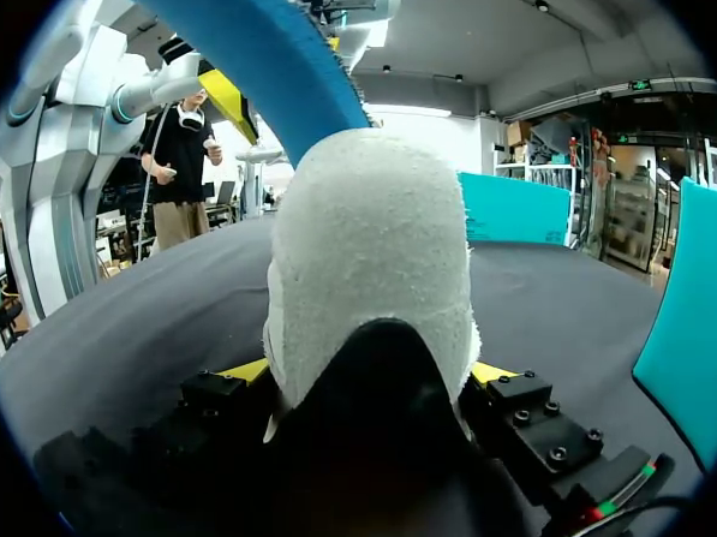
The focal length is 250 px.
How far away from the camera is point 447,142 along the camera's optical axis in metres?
4.408

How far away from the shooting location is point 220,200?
2.134 meters

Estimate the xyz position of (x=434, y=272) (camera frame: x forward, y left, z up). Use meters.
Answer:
(0.063, -0.019, -0.001)

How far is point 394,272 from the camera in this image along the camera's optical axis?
0.062m

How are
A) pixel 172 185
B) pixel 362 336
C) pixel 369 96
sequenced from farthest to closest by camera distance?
pixel 369 96
pixel 172 185
pixel 362 336

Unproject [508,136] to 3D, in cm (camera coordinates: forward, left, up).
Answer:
(392.5, -299.7, 268.2)

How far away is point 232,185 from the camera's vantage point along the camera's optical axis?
2166 millimetres

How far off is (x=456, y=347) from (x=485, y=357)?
10.1 centimetres

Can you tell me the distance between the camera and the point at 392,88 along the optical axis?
4.079m

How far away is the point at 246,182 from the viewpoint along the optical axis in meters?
2.047

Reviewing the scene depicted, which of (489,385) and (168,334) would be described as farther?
(168,334)

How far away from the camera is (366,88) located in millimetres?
4100

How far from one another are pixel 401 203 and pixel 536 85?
15.505 ft

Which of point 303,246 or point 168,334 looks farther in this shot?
point 168,334

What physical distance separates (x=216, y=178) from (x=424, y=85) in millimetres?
4749

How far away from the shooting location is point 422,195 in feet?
0.198

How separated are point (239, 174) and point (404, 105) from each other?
12.341 feet

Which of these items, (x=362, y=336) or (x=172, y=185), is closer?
(x=362, y=336)

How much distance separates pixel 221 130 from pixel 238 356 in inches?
232.40

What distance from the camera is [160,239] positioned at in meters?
1.139

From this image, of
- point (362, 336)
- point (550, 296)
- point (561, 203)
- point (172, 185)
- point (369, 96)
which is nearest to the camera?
point (362, 336)

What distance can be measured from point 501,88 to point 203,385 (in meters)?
5.663

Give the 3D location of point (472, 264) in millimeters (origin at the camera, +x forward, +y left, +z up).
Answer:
(331, -161, 5)
